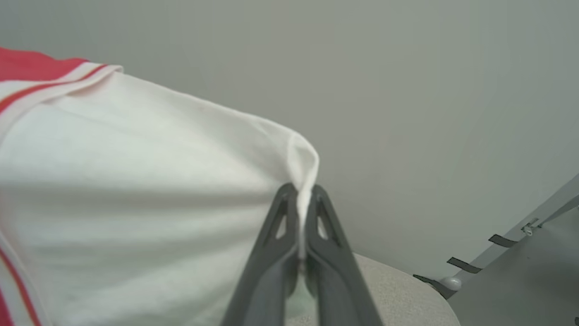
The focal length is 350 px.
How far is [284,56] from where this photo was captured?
18.39 inches

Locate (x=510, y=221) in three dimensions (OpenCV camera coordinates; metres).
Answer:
(0.329, 0.088, 0.513)

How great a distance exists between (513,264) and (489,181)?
3.698 feet

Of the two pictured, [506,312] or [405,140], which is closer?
[405,140]

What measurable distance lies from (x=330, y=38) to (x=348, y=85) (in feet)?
0.215

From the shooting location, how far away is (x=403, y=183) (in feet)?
1.733

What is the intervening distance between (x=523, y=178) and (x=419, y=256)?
0.215 meters

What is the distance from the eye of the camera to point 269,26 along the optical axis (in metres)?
0.449

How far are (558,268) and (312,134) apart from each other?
4.931ft

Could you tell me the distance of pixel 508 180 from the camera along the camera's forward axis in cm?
47.8

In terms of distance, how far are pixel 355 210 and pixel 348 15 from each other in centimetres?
31.1

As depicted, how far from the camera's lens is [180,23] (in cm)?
48.3

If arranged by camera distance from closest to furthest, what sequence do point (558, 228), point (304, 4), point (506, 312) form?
point (304, 4) → point (506, 312) → point (558, 228)

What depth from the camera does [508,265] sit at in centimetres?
134.1

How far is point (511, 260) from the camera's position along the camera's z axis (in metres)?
1.365

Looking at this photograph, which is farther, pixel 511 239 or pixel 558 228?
pixel 558 228

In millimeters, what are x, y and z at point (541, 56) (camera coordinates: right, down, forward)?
(282, -120, 382)

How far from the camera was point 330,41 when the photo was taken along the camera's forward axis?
0.438 m

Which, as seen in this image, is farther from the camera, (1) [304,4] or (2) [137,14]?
(2) [137,14]

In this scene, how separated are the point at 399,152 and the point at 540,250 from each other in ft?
4.622

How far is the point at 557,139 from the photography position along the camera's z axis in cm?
42.8

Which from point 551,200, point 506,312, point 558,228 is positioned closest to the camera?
point 551,200

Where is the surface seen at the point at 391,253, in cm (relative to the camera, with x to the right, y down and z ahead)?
(18.2, 16.1, 61.7)
